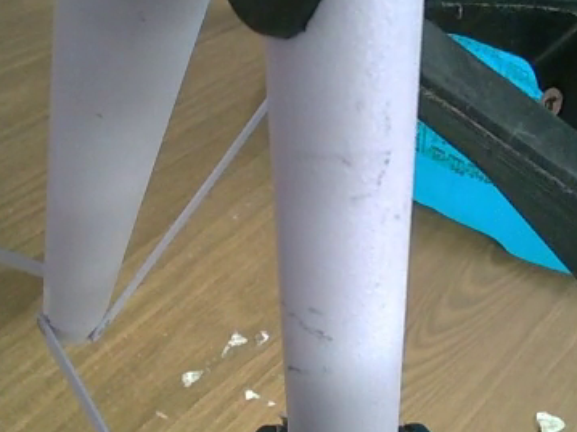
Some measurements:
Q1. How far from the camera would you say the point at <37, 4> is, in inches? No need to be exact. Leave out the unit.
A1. 12

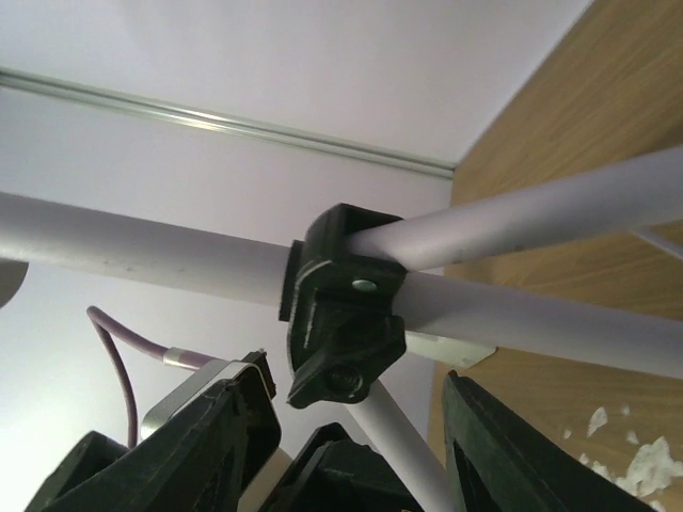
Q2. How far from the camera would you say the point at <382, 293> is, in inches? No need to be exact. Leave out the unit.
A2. 4

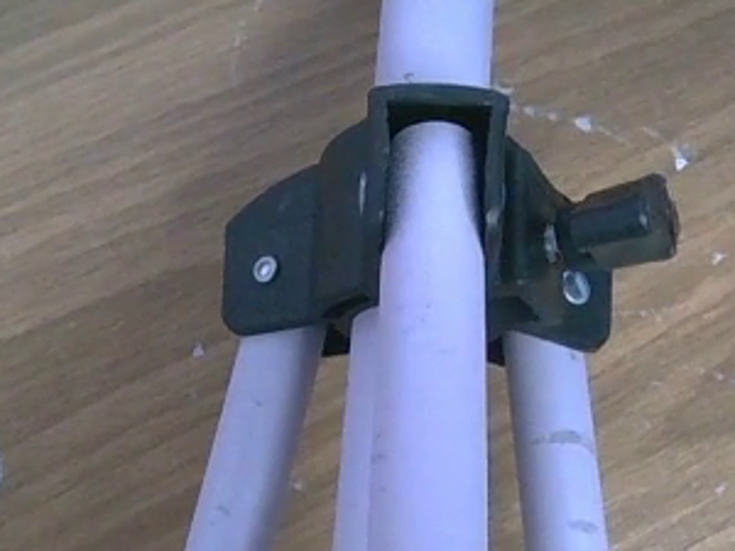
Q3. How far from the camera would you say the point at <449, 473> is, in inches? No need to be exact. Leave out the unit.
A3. 4

